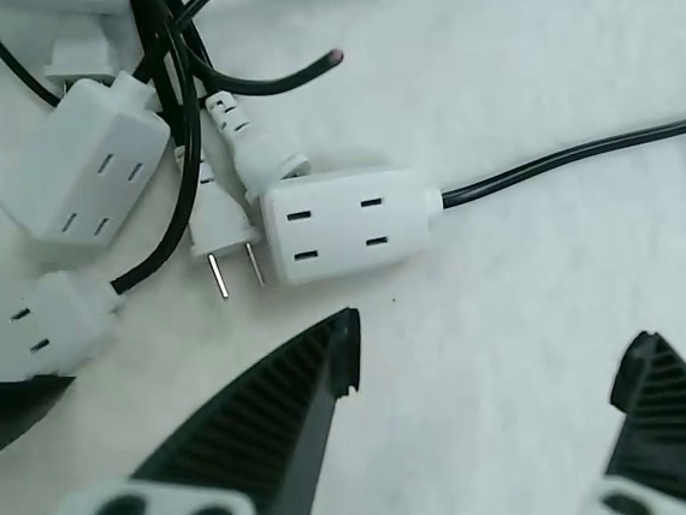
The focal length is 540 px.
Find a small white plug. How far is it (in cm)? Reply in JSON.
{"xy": [57, 320], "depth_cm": 18.0}
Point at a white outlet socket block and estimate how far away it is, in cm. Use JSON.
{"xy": [76, 183], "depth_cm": 16.6}
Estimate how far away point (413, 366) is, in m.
0.19
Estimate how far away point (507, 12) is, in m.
0.19
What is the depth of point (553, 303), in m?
0.19
